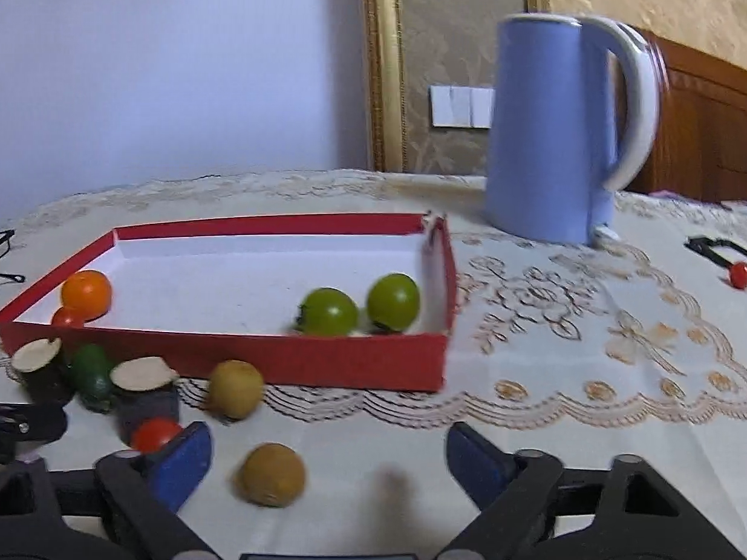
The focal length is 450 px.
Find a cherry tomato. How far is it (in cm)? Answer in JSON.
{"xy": [153, 432], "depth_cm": 18.3}
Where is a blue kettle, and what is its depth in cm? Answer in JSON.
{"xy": [557, 167], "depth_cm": 36.9}
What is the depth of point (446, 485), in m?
0.174
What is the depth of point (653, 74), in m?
0.270
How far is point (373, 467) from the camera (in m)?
0.187
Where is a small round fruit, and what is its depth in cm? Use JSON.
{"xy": [271, 478], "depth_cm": 16.3}
